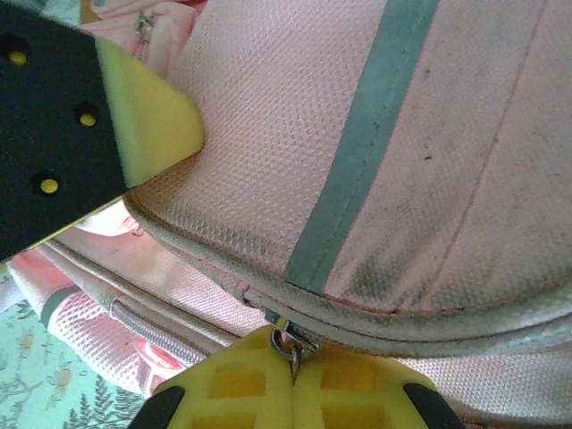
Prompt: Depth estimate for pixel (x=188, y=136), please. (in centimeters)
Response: 9.6 cm

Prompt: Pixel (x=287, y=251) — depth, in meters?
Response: 0.079 m

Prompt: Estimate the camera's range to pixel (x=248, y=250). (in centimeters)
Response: 8.4 cm

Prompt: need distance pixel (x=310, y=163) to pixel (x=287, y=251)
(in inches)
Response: 0.9 in

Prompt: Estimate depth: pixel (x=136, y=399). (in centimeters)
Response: 21.0 cm

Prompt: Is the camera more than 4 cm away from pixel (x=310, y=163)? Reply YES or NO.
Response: YES

